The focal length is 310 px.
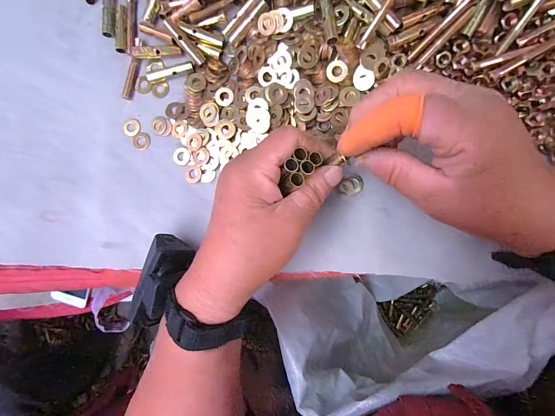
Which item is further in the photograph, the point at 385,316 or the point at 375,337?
the point at 385,316

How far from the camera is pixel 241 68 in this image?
27.1cm

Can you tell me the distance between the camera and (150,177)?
0.931ft

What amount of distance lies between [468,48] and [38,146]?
1.296ft

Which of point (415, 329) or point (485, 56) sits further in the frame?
point (415, 329)

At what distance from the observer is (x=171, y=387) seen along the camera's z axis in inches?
8.85

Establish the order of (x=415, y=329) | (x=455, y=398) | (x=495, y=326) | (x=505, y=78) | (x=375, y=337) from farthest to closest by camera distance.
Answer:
(x=415, y=329)
(x=375, y=337)
(x=495, y=326)
(x=455, y=398)
(x=505, y=78)

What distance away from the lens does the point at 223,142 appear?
27.0 cm

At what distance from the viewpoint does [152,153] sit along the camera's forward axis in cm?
28.4

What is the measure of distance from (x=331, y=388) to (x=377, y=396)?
2.71 inches

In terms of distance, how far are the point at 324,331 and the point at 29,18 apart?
475 millimetres

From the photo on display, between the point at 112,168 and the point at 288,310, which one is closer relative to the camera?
the point at 112,168

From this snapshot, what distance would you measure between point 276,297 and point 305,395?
0.103 meters

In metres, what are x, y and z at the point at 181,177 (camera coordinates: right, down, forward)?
(-0.087, -0.028, 0.278)

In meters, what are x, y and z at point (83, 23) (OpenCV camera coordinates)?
(-0.196, -0.186, 0.307)

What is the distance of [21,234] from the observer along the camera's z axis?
28.8 centimetres

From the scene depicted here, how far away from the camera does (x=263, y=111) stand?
0.859ft

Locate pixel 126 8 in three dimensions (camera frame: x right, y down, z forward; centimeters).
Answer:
(-14.5, -19.1, 29.2)

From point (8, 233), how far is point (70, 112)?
13.1 centimetres

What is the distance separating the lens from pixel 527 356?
0.283 meters

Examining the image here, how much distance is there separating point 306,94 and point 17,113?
293 mm

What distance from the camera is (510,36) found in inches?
9.08

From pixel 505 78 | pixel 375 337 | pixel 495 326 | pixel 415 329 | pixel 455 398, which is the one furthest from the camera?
pixel 415 329
